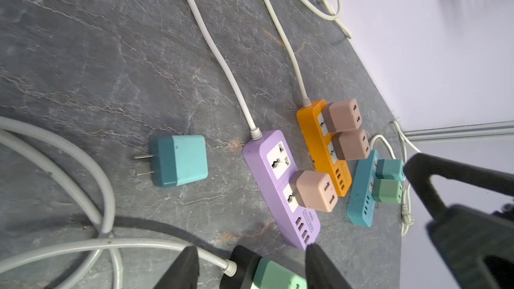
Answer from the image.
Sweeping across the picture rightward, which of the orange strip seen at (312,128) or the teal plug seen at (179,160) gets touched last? the orange strip
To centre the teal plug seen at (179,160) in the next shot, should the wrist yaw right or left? left
